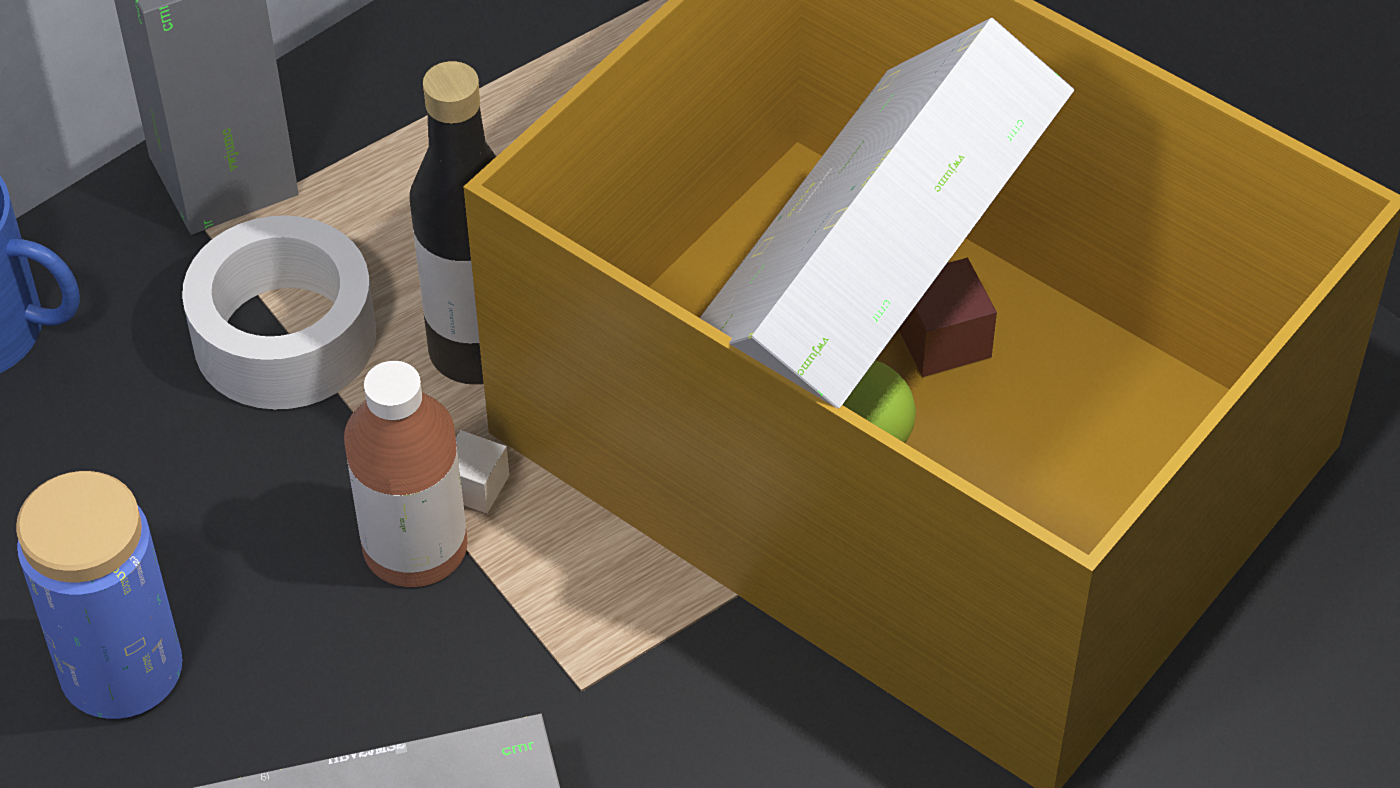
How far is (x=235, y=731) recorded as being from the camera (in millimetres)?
1660

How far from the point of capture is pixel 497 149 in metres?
1.916

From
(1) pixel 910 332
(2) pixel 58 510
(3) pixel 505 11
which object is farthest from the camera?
(3) pixel 505 11

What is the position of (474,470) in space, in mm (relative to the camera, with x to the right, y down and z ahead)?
(-129, 44, 1727)

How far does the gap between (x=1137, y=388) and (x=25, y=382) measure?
2.178 feet

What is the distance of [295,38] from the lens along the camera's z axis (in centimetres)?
224.4

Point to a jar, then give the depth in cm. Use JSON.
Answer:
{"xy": [99, 594], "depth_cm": 156.4}

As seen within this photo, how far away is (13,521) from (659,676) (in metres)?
0.389

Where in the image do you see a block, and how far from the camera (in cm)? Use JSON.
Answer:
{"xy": [951, 321], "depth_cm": 176.8}

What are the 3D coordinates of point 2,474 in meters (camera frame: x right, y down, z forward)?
(-0.408, 0.047, 1.766)

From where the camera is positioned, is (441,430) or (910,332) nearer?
(441,430)

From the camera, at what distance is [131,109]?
2165mm

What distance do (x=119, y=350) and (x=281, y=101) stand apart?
179 millimetres

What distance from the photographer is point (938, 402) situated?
70.40 inches

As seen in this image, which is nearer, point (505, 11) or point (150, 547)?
point (150, 547)

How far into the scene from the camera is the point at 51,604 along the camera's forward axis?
1.574 m

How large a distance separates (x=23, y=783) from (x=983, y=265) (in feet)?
2.132

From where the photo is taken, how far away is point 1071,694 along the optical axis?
154.5 cm

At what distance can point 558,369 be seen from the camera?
1.671 m
